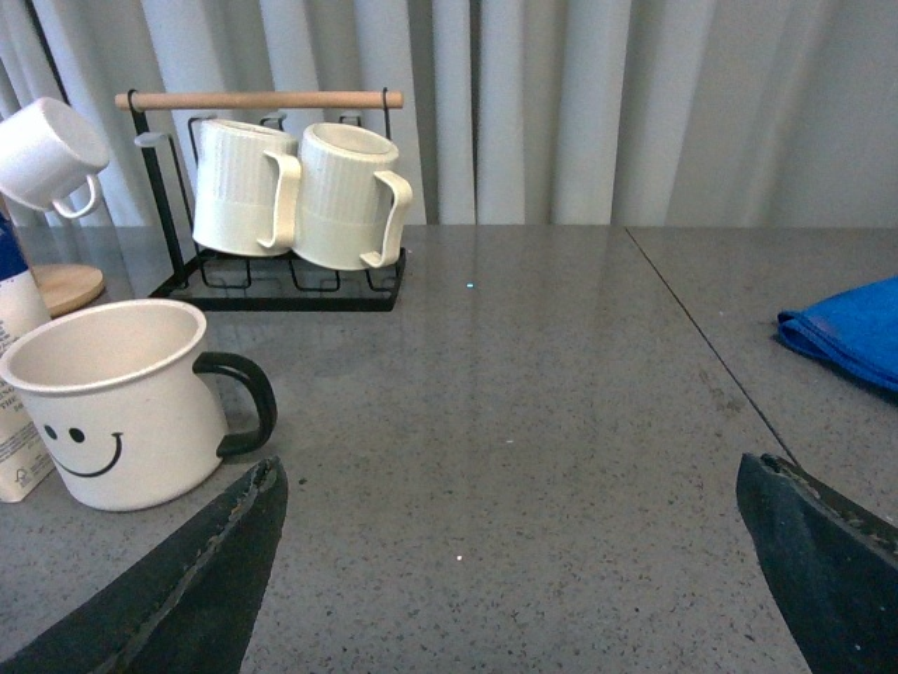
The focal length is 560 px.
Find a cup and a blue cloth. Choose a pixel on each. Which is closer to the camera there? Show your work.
Cup: pixel (115, 399), depth ≈ 26.2 cm
Blue cloth: pixel (848, 325), depth ≈ 42.4 cm
Depths: 26.2 < 42.4
Closer: cup
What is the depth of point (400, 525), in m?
0.292
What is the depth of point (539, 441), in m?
0.348
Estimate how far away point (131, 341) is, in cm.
33.1
